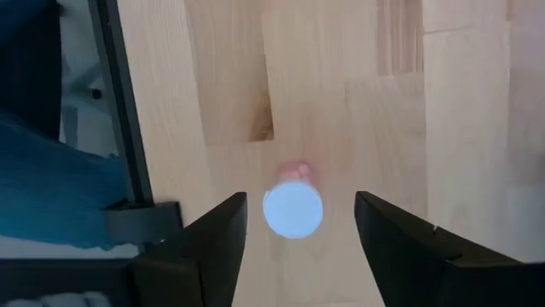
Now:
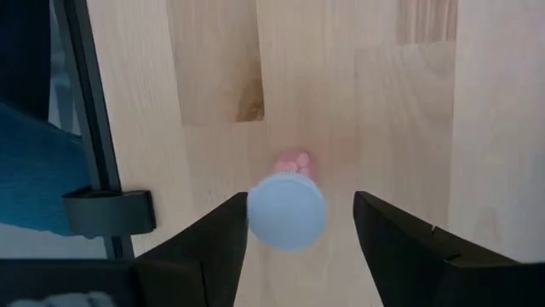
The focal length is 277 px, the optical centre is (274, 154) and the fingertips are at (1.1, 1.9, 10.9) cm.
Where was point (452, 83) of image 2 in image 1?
[423, 105]
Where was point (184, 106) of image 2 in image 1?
[206, 129]
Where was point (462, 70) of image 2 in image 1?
[431, 94]
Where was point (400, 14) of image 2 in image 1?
[379, 52]
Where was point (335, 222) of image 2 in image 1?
[334, 219]
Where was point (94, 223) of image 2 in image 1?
[129, 232]
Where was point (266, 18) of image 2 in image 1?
[273, 58]
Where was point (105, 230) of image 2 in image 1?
[139, 238]
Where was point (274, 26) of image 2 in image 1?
[279, 64]
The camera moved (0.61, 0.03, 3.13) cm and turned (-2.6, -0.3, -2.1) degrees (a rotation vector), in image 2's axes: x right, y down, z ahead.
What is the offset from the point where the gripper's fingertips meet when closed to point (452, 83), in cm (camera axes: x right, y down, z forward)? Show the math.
In image 1: (423, 105)
Lens distortion: small
Without the rotation = (423, 105) rotated by (2.6, 0.3, 2.1) degrees = (428, 97)
Shift in x = 428 - 452 = -24 px
Pixels from centre = 428 - 274 = 154 px
Depth = (focal length * move right - pixels from centre * move ahead) / shift = (277 * 0.61 - 154 * 3.13) / (-24) = (168.97 - 482.02) / (-24) = -313.05 / (-24) = 13.0 cm
Right of the camera = (x - centre x) * depth / focal length = (452 - 274) * 13.0 / 277 = 8.4 cm
Down from the camera = (y - centre y) * depth / focal length = (83 - 154) * 13.0 / 277 = -3.3 cm
From the fingertips = (right, down, depth) - fingertips = (8.4, -3.3, 13.0) - (1.1, 1.9, 10.9) = (7.3, -5.2, 2.1) cm
If I closed now, would that point be between the fingertips? no
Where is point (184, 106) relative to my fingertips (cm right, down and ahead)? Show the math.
In image 1: (206, 129)
Lens distortion: small
Without the rotation = (206, 129) rotated by (2.6, 0.3, 2.1) degrees = (208, 114)
Shift in x = 208 - 184 = 24 px
Pixels from centre = 208 - 274 = -66 px
Depth = (focal length * move right - pixels from centre * move ahead) / shift = (277 * 0.61 - (-66) * 3.13) / 24 = (168.97 - (-206.58)) / 24 = 375.55 / 24 = 15.6 cm
Right of the camera = (x - centre x) * depth / focal length = (184 - 274) * 15.6 / 277 = -5.1 cm
Down from the camera = (y - centre y) * depth / focal length = (106 - 154) * 15.6 / 277 = -2.7 cm
From the fingertips = (right, down, depth) - fingertips = (-5.1, -2.7, 15.6) - (1.1, 1.9, 10.9) = (-6.2, -4.6, 4.7) cm
If I closed now, would that point be between the fingertips? no
